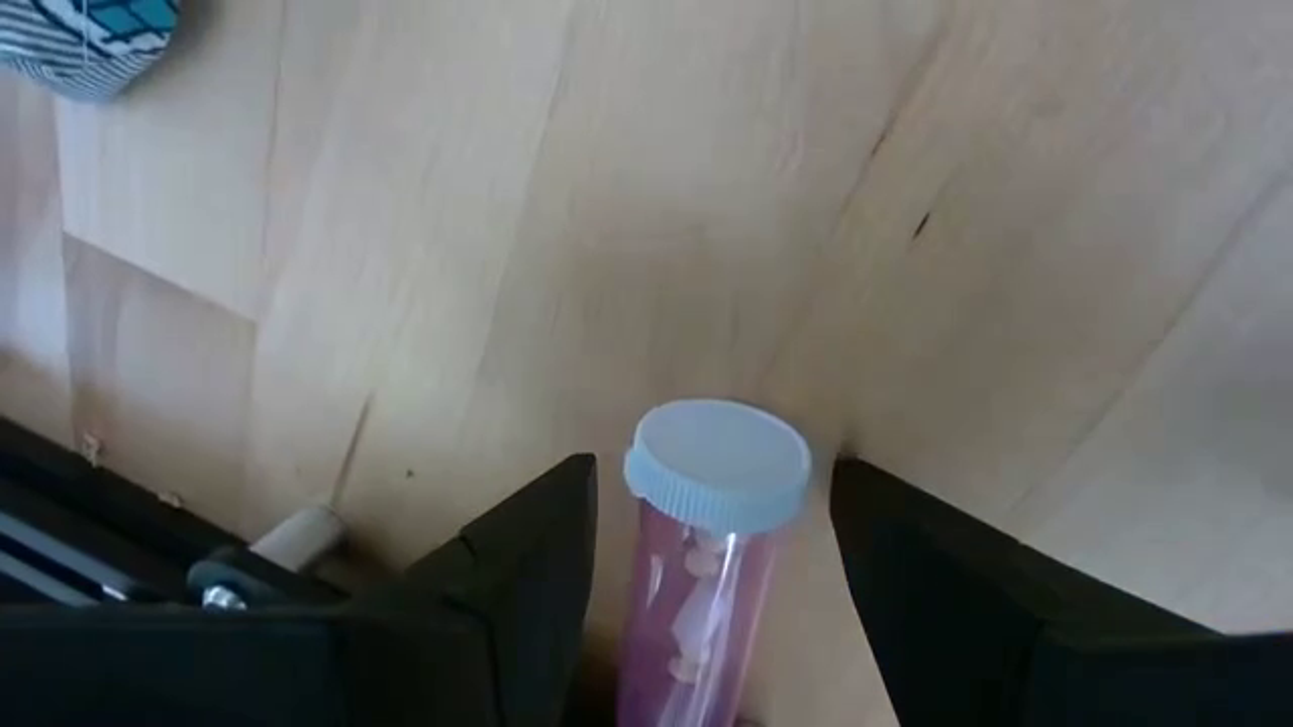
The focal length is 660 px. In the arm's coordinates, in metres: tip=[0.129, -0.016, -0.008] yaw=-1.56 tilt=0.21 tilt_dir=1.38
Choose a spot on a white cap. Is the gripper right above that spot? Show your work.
White cap: at (718, 457)
Where the gripper would land: (713, 482)
Offset right in the image ~ 0.001 m
Offset up in the image ~ 0.008 m
Image right, in the arm's axes = (cos(yaw), sin(yaw)) = (cos(-1.56), sin(-1.56)) = (0.011, -1.000)
Image up, in the arm's axes = (-sin(yaw), cos(yaw)) = (1.000, 0.011)
Move = offset right * image right + offset up * image up = 0.001 * (0.011, -1.000) + 0.008 * (1.000, 0.011) = (0.008, -0.001) m
Target = tip + move = (0.129, -0.016) + (0.008, -0.001) = (0.137, -0.017) m
Length of the move = sqrt(0.008**2 + (-0.001)**2) = 0.008 m
Lined up (within 0.02 m)? 0.008 < 0.02, so yes
